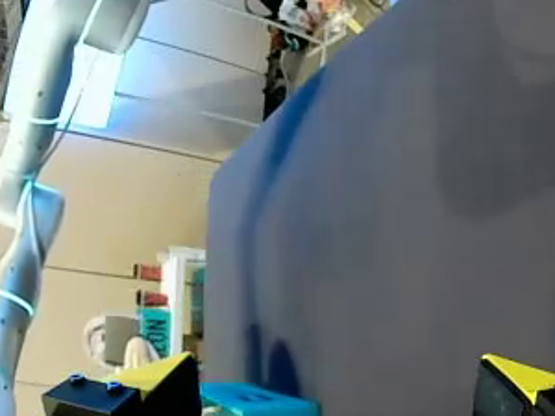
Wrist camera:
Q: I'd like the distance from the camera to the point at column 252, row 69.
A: 2832 mm
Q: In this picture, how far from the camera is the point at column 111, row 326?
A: 1844 mm
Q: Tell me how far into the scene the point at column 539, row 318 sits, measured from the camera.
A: 299 mm
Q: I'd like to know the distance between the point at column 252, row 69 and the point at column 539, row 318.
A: 2819 mm
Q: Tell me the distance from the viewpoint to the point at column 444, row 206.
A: 434 mm
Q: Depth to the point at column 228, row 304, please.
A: 1029 mm
